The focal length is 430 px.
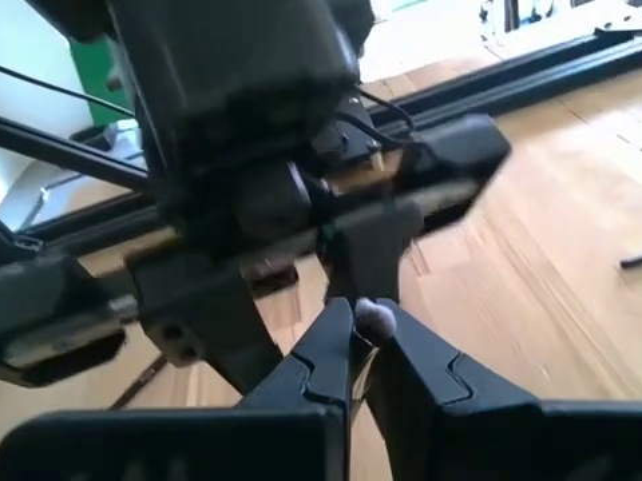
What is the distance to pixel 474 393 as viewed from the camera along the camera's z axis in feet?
0.202

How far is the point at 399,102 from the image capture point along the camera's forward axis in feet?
1.549

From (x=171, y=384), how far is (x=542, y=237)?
0.284m

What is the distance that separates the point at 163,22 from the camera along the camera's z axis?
0.305ft

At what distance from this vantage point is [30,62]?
2738 millimetres

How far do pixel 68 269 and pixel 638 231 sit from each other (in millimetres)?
325

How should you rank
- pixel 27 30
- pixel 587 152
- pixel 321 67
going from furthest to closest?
pixel 27 30 → pixel 587 152 → pixel 321 67

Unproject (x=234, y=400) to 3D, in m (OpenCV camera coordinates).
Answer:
(-0.057, 0.105, 0.285)

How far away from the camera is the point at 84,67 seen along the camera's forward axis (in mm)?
2882

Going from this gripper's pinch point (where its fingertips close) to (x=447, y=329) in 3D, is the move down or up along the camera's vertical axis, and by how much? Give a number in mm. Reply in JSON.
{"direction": "down", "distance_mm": 38}

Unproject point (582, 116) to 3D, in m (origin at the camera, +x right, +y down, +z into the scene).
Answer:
(0.240, -0.113, 0.391)

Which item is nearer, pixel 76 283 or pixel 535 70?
pixel 76 283

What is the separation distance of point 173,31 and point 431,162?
90 millimetres

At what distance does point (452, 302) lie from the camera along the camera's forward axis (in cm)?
28.8

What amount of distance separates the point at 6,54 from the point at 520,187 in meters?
3.303

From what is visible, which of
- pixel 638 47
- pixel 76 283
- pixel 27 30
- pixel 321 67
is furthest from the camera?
pixel 27 30

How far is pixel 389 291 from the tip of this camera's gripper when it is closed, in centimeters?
3.0

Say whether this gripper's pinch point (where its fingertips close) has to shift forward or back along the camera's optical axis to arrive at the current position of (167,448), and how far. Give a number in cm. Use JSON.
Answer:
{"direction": "back", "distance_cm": 7.4}

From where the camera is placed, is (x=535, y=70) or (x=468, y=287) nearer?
(x=468, y=287)

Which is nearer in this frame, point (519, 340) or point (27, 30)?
point (519, 340)

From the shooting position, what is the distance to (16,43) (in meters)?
2.660

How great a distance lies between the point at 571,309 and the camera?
258 millimetres

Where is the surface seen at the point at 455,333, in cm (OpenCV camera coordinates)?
(8.5, 5.9, 27.1)

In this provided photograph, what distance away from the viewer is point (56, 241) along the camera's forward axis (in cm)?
49.2

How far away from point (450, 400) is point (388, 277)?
0.253ft

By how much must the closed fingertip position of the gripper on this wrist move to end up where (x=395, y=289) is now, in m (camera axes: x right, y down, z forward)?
(0.012, -0.003, 0.029)

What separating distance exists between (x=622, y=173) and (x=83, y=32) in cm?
35.9
